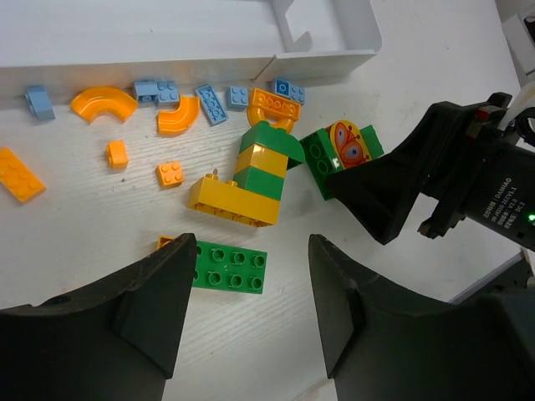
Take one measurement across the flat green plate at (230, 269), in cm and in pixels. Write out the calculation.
True size ≈ 3.1 cm
Opposite edges: (227, 291), (232, 247)
Size in pixels = √((232 − 227)² + (291 − 247)²) = 44 px
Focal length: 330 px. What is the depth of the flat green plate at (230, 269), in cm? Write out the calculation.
Depth = focal length × true size ÷ size in pixels = 330 × 3.1 ÷ 44 = 23.2 cm
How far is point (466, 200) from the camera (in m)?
0.22
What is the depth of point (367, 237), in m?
0.34
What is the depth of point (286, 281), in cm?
28.4
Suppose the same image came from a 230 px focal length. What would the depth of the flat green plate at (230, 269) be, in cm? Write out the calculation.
Depth = focal length × true size ÷ size in pixels = 230 × 3.1 ÷ 44 = 16.2 cm
